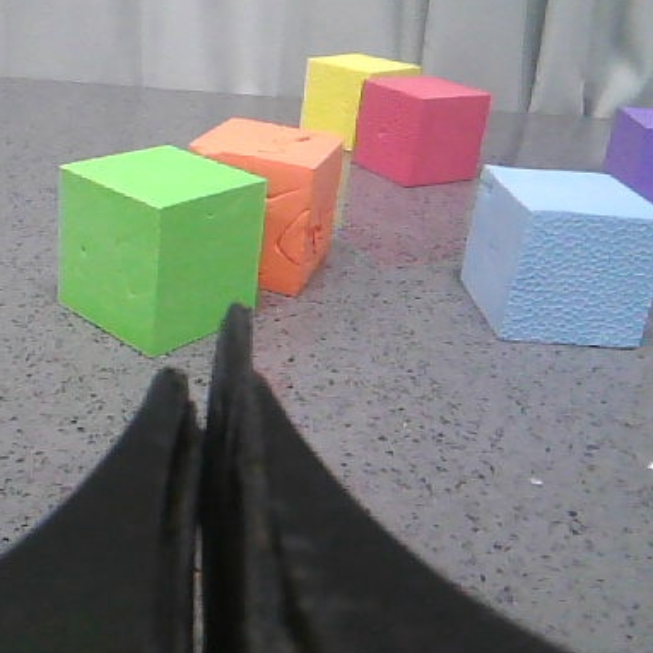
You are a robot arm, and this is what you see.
The green cube is at a depth of 30.0 centimeters.
A gripper closing on the green cube needs an opening of about 8.1 centimeters.
